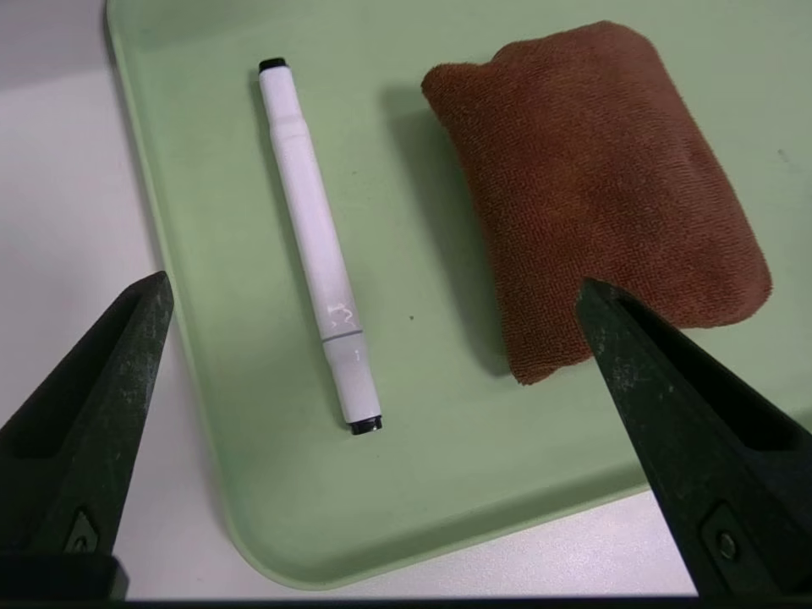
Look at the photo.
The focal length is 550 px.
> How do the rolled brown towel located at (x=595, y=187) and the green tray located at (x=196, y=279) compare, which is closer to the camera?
I'd say the rolled brown towel.
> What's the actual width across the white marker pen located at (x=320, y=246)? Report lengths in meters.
Around 0.016 m, I'd say.
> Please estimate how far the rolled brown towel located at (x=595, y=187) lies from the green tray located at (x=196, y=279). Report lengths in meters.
That's roughly 0.148 m.
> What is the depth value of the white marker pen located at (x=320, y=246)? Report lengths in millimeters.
206 mm or so.
